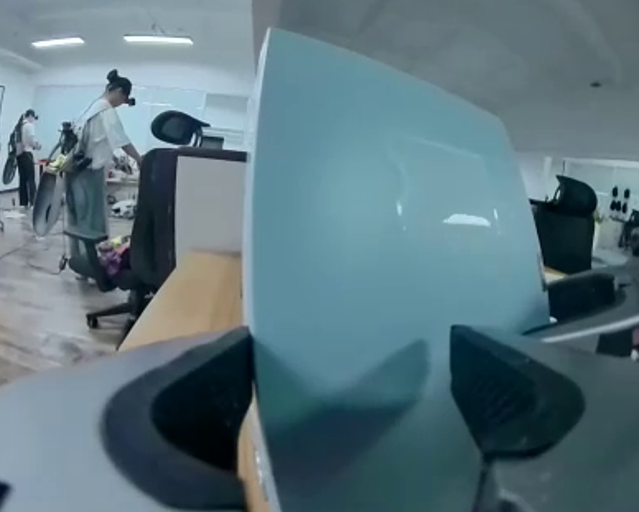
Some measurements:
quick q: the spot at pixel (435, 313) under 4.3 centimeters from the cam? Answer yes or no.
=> No.
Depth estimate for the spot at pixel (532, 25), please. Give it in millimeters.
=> 1561 millimeters.
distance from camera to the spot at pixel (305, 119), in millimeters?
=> 96 millimeters.
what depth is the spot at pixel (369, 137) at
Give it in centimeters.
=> 10.1 centimeters.
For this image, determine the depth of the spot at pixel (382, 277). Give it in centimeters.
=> 9.9 centimeters.
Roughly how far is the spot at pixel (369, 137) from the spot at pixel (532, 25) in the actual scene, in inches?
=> 160.6 inches.
